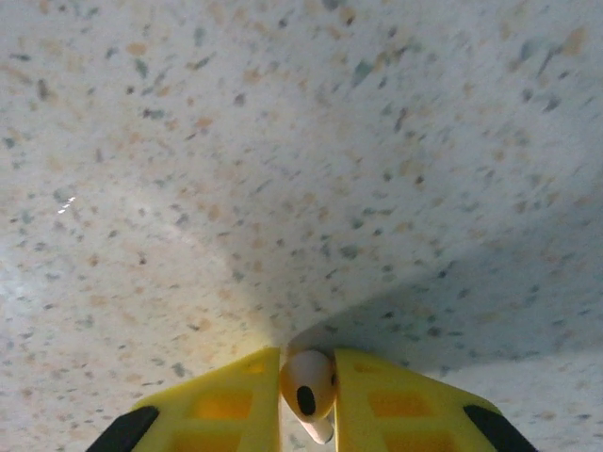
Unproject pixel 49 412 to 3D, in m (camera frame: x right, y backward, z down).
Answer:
(-0.079, -0.113, 0.057)

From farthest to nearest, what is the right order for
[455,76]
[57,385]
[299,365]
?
[57,385], [299,365], [455,76]

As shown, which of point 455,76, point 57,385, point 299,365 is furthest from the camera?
point 57,385

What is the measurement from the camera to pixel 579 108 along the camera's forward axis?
0.063 m

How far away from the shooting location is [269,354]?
8.4cm

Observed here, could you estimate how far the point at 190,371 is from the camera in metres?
0.100

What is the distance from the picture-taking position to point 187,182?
7.6cm

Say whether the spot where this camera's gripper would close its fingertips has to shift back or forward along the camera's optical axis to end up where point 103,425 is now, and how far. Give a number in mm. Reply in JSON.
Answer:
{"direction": "forward", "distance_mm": 20}

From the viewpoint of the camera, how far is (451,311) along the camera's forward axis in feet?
0.274

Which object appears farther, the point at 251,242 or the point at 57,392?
the point at 57,392

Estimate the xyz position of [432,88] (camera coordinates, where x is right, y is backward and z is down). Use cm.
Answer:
(2.3, -6.4, -2.5)

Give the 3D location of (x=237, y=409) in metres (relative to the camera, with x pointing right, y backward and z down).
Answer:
(-0.012, -0.070, 0.034)

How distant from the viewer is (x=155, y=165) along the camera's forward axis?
2.97 inches

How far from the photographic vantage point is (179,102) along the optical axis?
7.0 cm

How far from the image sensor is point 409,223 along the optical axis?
0.076m

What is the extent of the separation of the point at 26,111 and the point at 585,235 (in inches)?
4.52

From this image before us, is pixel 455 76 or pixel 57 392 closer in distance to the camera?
pixel 455 76

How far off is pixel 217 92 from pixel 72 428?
0.115 metres

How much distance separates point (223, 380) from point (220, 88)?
0.056 meters

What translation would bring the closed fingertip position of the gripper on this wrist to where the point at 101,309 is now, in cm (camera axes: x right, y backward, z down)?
(-5.3, 0.0, -1.4)

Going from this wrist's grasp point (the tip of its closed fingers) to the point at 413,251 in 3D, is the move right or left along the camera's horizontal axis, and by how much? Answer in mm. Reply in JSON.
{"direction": "right", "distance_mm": 22}

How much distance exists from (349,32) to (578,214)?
5.6 cm

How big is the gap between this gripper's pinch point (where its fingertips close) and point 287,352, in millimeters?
6

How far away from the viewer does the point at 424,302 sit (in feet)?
0.273

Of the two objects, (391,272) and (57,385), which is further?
(57,385)

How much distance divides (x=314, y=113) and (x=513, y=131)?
0.036m
